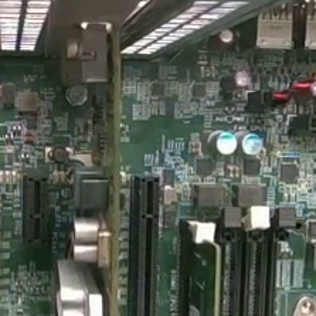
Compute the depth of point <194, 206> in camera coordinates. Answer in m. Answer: 0.220 m
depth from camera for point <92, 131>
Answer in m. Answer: 0.209 m
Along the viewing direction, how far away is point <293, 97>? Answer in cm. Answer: 22.6 cm
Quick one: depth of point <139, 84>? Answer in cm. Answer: 21.3 cm
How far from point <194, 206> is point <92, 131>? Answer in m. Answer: 0.049 m
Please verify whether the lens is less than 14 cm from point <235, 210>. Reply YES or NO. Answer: NO
